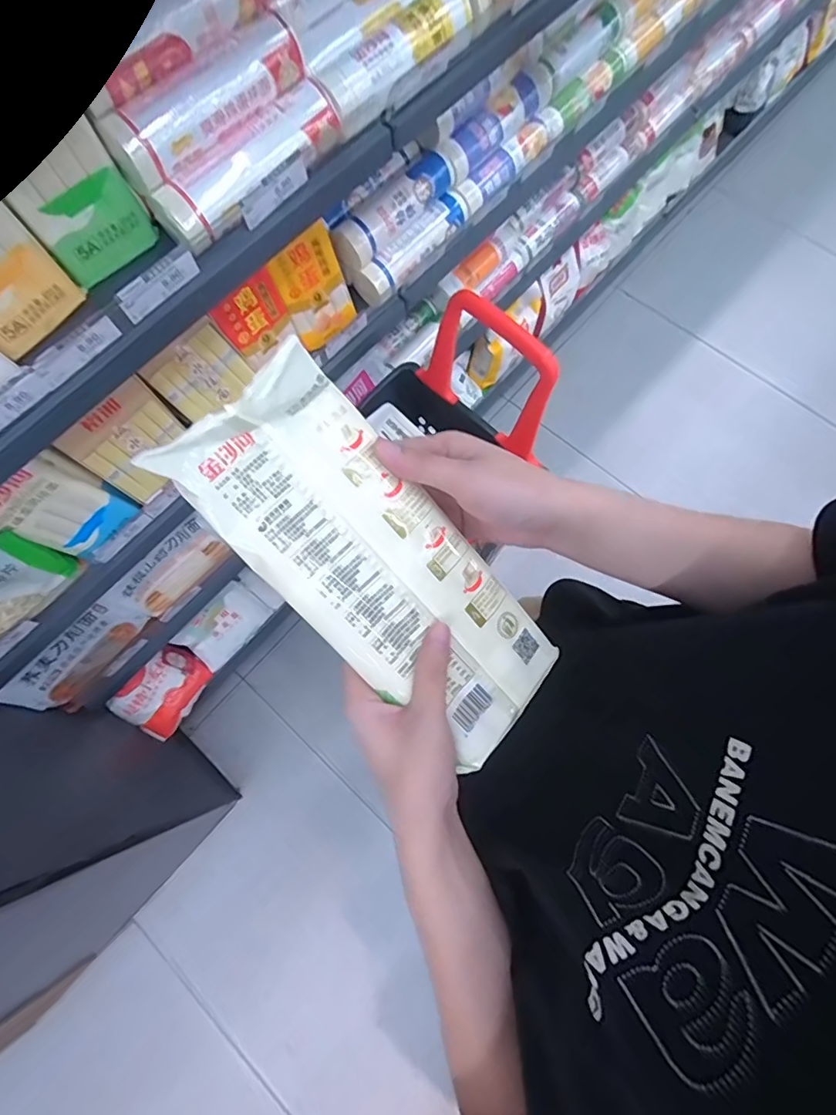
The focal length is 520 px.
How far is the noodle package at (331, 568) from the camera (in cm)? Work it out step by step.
Endpoints: (203, 418), (519, 718)
Real size ≈ 27.9 cm
Size in the image = √((519 - 203)² + (718 - 418)²) = 436 px
Depth = focal length · real size / size in the image = 520 · 27.9 / 436 = 33.3 cm
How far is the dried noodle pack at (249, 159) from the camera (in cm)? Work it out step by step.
Endpoints: (164, 229), (332, 104)
Real size ≈ 24.5 cm
Size in the image = √((332 - 164)² + (229 - 104)²) = 209 px
Depth = focal length · real size / size in the image = 520 · 24.5 / 209 = 61.0 cm
